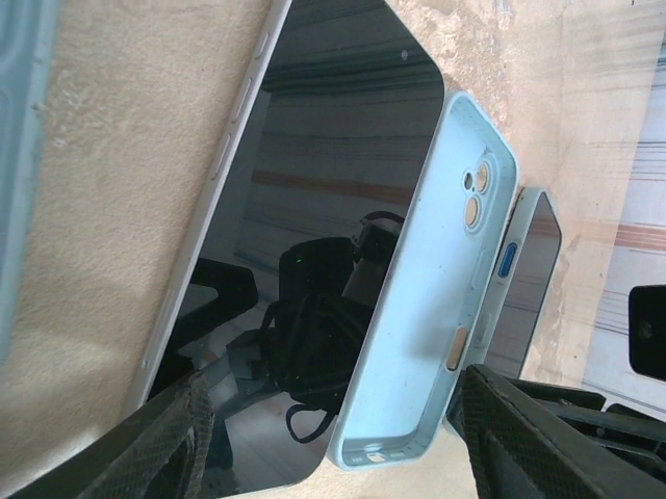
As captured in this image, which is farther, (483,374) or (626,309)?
(626,309)

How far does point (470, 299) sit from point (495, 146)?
0.075m

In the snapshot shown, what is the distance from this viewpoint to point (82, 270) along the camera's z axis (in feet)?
0.269

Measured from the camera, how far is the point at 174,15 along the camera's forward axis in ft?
0.282

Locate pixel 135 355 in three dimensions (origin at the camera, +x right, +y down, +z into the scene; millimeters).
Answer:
(-45, 25, 93)

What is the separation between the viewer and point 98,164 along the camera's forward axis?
81 millimetres

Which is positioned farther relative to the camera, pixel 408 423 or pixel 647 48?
pixel 647 48

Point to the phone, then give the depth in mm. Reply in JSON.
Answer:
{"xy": [312, 186], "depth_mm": 112}

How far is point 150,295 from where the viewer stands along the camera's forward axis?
0.305 feet

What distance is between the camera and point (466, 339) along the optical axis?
20.5 centimetres

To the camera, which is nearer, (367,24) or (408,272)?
(367,24)

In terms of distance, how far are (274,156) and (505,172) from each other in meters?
0.145

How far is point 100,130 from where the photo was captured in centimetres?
8.0

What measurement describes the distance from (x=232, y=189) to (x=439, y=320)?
5.09 inches

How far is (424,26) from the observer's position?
0.484 feet

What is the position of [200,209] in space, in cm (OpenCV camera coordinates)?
(-3.0, -0.9, 9.5)

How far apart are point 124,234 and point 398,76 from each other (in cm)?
9.2

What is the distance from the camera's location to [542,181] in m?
0.259
